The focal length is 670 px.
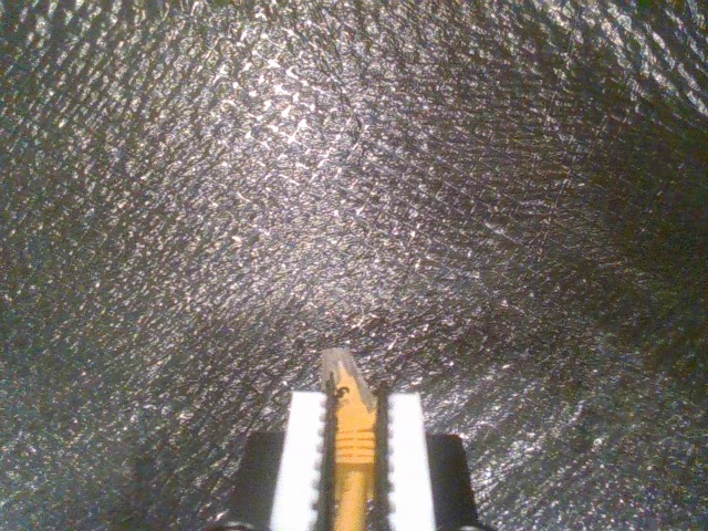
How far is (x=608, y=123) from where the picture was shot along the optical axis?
1.090 feet

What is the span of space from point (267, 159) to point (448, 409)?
0.463ft

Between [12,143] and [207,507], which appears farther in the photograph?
[12,143]

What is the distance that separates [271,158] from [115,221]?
0.076 meters

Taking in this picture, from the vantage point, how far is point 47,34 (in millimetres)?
318

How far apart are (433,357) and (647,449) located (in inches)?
4.02

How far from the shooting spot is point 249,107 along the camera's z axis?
32.0 centimetres

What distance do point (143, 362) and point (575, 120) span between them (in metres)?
0.232

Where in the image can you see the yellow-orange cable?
(353,460)

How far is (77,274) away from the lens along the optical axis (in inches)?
11.79

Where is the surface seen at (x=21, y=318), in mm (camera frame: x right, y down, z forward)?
(-148, 24, 295)

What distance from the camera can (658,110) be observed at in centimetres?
33.6

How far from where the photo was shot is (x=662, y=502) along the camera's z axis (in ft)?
0.967

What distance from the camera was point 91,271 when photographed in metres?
0.300

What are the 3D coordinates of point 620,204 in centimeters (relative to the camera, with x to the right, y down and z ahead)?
(12.3, -2.8, 32.4)

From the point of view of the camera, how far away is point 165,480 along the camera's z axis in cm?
28.4
